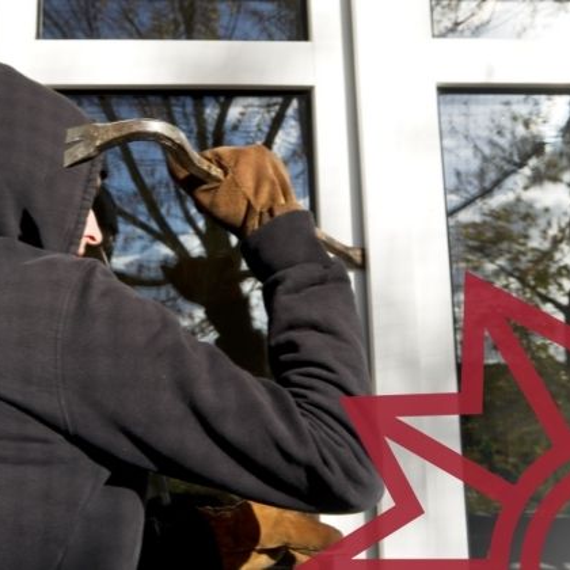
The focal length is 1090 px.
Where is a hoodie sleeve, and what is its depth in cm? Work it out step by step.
Position in the image: (217, 396)
Endpoints: (57, 356), (364, 391)
Size in the image = √((364 − 57)² + (391 − 356)²) = 309 px
Physical size ≈ 35.6 cm
Depth = focal length × physical size / size in the image = 1090 × 35.6 / 309 = 125.6 cm
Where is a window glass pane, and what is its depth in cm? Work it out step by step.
Position in the image: (554, 263)
Endpoints: (534, 97), (566, 565)
Size in the image = √((566 − 534)² + (565 − 97)²) = 469 px
Physical size ≈ 72.9 cm
Depth = focal length × physical size / size in the image = 1090 × 72.9 / 469 = 169.4 cm
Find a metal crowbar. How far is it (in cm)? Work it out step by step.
Position in the image: (178, 154)
Endpoints: (75, 126), (363, 251)
Size in the image = √((363 − 75)² + (251 − 126)²) = 314 px
Physical size ≈ 40.9 cm
Depth = focal length × physical size / size in the image = 1090 × 40.9 / 314 = 142.0 cm
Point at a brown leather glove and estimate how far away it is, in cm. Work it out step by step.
Position in the image: (242, 187)
Endpoints: (170, 174), (293, 194)
Size in the image = √((293 − 170)² + (194 − 174)²) = 125 px
Physical size ≈ 16.9 cm
Depth = focal length × physical size / size in the image = 1090 × 16.9 / 125 = 147.4 cm
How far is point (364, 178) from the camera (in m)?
1.649
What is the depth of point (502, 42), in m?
1.701
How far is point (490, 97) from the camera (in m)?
1.714
